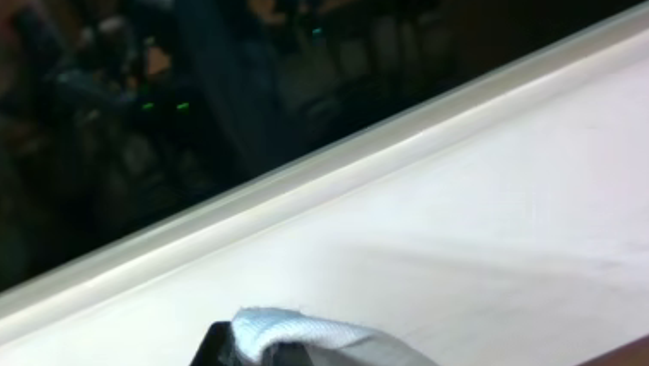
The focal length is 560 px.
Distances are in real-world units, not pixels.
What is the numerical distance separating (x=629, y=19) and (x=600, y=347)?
378 millimetres

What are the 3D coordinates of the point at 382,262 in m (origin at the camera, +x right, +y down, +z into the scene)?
(0.055, 0.078, 0.571)

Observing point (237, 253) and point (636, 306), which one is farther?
point (636, 306)

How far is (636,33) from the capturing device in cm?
54.0

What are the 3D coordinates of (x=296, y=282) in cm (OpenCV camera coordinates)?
(-3.0, 9.8, 55.6)

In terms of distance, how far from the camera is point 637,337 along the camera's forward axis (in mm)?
711

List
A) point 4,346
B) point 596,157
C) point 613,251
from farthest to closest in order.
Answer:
point 613,251 > point 596,157 > point 4,346

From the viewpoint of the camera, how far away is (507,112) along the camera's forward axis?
1.757 ft

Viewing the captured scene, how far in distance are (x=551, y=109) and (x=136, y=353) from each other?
46.3 centimetres

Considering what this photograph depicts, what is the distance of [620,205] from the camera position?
2.018 feet

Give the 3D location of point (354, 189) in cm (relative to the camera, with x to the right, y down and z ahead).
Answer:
(2.6, 0.6, 53.0)

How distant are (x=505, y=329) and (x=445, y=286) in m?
0.10

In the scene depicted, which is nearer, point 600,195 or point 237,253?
point 237,253

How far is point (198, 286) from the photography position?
0.53 metres

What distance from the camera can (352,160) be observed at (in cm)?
52.4

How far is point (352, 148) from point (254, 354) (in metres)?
0.46

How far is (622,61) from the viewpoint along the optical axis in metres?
0.54

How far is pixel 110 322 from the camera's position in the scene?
52.2 centimetres

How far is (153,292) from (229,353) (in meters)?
0.47

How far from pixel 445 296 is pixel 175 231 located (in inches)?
11.41

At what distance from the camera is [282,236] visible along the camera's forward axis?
531mm

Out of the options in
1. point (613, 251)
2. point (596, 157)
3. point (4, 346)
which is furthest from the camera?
point (613, 251)

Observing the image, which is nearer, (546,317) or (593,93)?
(593,93)
